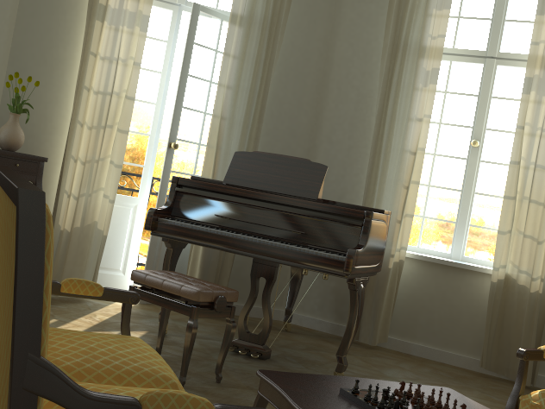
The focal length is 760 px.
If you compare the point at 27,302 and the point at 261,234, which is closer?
the point at 27,302

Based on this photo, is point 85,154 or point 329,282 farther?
point 329,282

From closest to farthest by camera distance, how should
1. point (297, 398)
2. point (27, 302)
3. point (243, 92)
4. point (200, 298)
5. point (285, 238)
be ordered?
point (27, 302) → point (297, 398) → point (200, 298) → point (285, 238) → point (243, 92)

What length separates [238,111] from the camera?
22.0 ft

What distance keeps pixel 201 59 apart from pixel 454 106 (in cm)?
234

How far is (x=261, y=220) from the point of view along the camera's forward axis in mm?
5217

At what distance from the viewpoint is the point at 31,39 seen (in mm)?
6169

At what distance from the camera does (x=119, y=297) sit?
113 inches

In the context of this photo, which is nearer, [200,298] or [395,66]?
[200,298]

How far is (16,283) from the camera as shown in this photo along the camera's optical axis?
1.46m

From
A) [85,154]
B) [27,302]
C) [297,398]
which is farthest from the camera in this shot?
[85,154]

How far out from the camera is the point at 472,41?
6.99m

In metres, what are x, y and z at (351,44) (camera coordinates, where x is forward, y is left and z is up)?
(7.09, -0.73, 1.49)

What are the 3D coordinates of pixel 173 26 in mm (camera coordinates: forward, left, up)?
(6909, 903, 1630)

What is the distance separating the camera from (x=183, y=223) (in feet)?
17.3

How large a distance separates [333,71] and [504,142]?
1660 millimetres

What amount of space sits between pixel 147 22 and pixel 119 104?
729 mm

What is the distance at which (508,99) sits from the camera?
684 centimetres

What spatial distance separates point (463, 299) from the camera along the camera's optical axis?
6.60 m

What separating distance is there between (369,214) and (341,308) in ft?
7.39

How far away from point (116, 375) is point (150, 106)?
490cm

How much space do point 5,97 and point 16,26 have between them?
59cm

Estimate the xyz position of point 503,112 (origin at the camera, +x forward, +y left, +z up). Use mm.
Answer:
(6863, -2043, 817)
